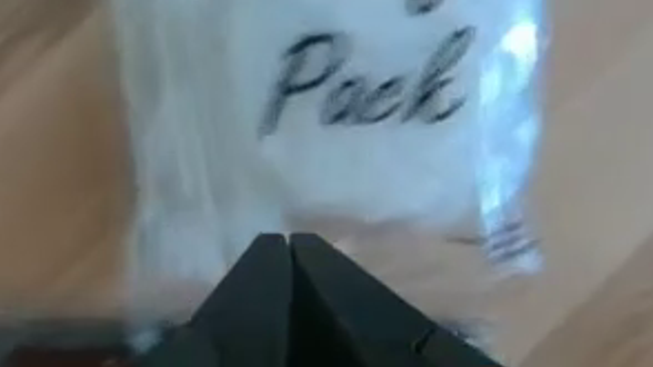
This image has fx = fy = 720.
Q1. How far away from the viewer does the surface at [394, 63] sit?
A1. 131 millimetres

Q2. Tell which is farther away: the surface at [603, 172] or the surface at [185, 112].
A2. The surface at [603, 172]

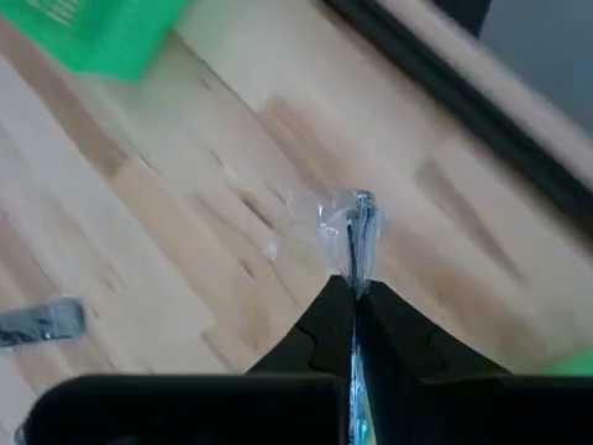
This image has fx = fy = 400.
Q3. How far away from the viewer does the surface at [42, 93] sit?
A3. 373 millimetres

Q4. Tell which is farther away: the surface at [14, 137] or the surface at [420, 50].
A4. The surface at [14, 137]

